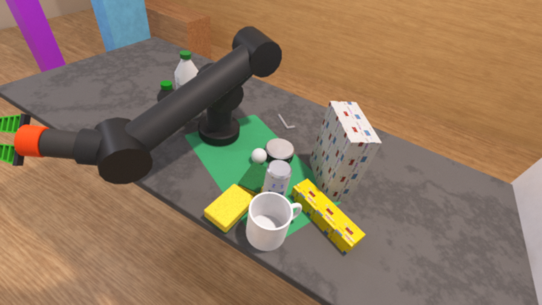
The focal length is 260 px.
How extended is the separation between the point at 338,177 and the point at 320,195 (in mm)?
66

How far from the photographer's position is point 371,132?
54.8cm

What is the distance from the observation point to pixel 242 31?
2.141 ft

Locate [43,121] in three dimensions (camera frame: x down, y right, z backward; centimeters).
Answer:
(-8.8, -64.6, -73.5)

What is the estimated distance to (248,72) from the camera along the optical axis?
0.634m

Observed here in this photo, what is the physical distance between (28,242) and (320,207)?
5.016ft

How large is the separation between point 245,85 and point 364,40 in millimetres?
2039

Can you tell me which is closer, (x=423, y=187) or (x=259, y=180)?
(x=259, y=180)

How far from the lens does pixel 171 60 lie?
107.7 centimetres

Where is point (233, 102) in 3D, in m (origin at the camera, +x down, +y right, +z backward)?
(-0.130, -0.097, -0.674)

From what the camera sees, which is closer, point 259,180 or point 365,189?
point 259,180

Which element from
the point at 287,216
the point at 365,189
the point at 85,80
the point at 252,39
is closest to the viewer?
the point at 287,216

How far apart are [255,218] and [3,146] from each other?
489 millimetres

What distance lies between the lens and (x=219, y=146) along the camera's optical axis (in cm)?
74.4

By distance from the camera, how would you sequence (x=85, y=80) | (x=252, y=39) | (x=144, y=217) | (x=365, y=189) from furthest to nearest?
(x=144, y=217)
(x=85, y=80)
(x=365, y=189)
(x=252, y=39)

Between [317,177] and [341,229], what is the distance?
0.166 m

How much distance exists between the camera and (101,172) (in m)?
0.473

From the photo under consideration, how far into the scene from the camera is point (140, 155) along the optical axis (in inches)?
19.44

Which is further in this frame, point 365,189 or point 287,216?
point 365,189

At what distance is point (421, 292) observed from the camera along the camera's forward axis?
0.527 m

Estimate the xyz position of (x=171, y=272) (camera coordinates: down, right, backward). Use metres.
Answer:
(0.595, -0.493, -1.282)

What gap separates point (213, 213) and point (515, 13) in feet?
9.163

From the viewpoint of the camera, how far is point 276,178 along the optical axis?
521 mm
